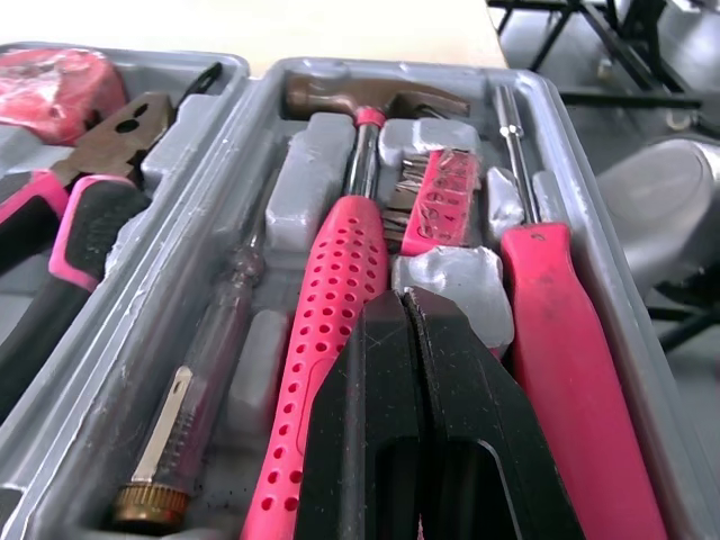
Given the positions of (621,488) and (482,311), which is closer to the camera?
(621,488)

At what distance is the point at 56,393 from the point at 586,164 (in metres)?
0.153

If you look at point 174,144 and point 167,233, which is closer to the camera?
point 167,233

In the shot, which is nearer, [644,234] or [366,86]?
[366,86]

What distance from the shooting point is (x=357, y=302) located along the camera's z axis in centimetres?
9.9

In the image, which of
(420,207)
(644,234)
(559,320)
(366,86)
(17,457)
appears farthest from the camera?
(644,234)

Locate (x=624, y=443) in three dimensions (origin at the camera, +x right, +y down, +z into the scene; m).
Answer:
(0.049, 0.033, 0.082)

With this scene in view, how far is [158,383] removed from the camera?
0.299 ft

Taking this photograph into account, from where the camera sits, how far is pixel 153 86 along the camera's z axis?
170 millimetres

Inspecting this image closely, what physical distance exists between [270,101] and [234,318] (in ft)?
0.288

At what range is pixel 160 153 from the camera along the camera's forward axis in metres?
0.132

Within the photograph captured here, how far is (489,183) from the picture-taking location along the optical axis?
0.454ft

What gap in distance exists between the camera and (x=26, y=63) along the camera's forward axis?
0.156 metres

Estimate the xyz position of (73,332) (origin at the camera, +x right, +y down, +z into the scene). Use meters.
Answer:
(-0.060, 0.013, 0.089)

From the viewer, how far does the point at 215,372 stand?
0.308ft

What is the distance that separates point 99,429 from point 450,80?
166 mm

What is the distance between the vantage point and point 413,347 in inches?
2.91

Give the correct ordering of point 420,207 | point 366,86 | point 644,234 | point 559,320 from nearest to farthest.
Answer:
point 559,320, point 420,207, point 366,86, point 644,234

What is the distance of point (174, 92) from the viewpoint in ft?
0.560

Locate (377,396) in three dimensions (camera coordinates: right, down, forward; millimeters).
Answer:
(2, 18, 61)

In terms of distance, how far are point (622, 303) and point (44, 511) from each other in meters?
0.122

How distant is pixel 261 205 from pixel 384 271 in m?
0.043

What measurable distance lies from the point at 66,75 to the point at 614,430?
0.195m
